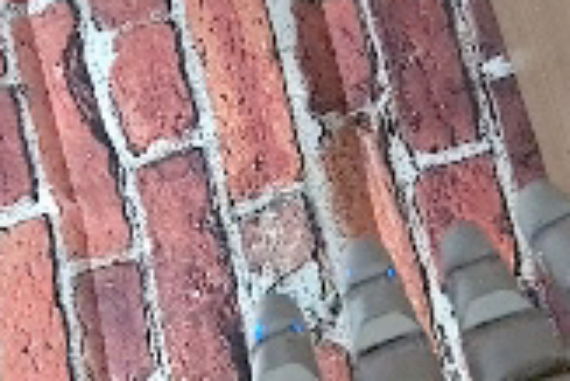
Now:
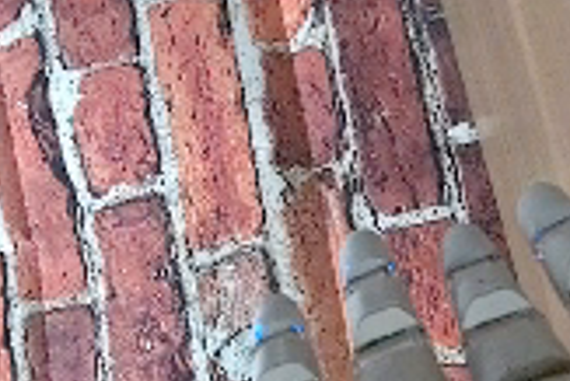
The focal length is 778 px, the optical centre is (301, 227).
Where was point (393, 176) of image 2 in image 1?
[428, 115]
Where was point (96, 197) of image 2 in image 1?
[135, 155]
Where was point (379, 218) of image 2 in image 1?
[417, 157]
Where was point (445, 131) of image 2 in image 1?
[480, 66]
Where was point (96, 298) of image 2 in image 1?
[141, 253]
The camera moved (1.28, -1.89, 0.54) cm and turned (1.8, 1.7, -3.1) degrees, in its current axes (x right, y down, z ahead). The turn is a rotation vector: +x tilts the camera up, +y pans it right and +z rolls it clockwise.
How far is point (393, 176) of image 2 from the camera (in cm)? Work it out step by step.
Same point in image 1: (428, 115)
Lens distortion: small, but non-square pixels can throw off triangulation
Depth ~ 56.8 cm
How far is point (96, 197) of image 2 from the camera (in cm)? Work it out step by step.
Same point in image 1: (135, 155)
Lens distortion: small, but non-square pixels can throw off triangulation
Depth ~ 58.2 cm
